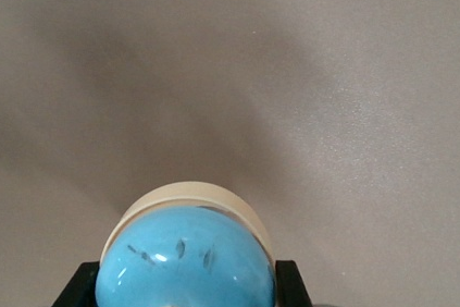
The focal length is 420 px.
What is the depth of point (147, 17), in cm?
20.5
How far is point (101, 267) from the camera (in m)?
0.13
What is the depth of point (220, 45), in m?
0.20
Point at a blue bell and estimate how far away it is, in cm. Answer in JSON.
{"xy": [188, 302], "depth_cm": 11.7}
